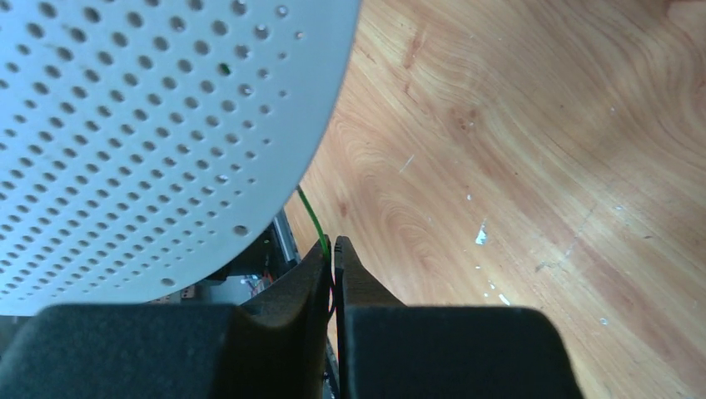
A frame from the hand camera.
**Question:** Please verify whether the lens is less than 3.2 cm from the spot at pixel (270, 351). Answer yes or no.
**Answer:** No

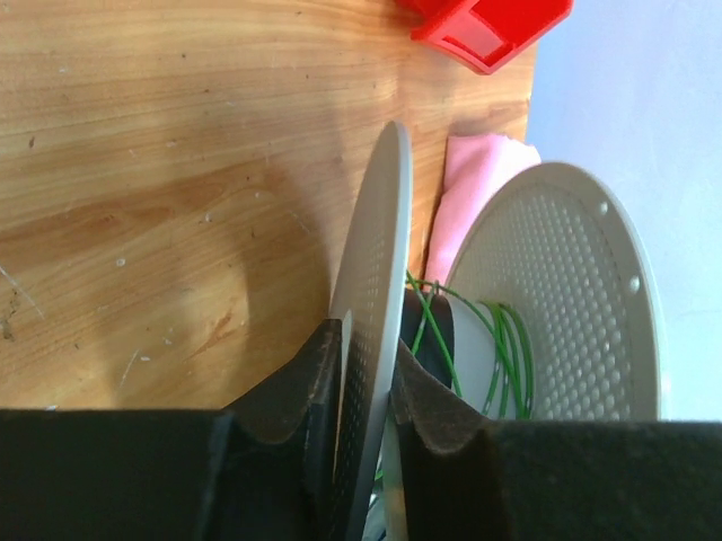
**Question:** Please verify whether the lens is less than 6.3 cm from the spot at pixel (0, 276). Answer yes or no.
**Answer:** No

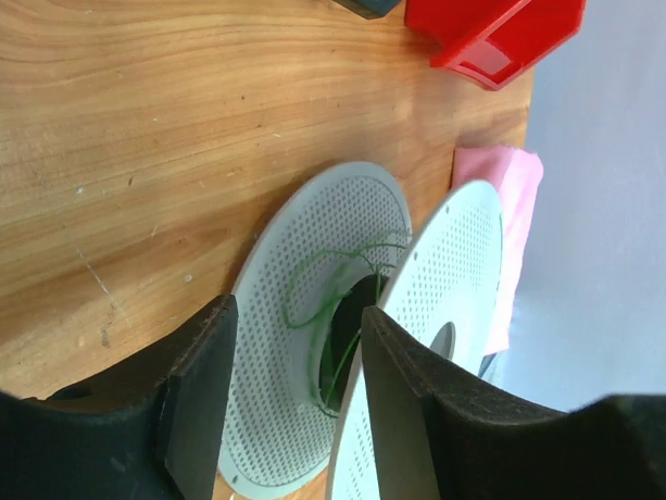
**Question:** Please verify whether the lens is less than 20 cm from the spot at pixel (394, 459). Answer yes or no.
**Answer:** Yes

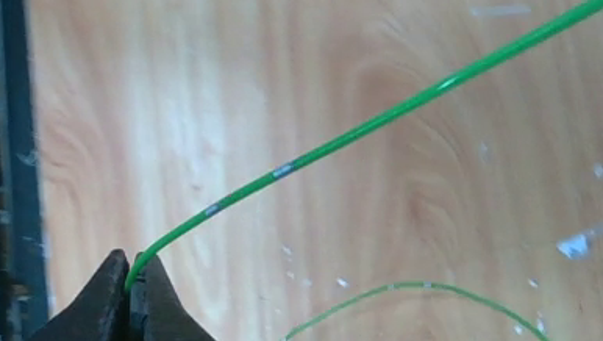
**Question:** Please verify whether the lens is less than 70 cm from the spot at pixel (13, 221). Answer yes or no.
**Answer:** Yes

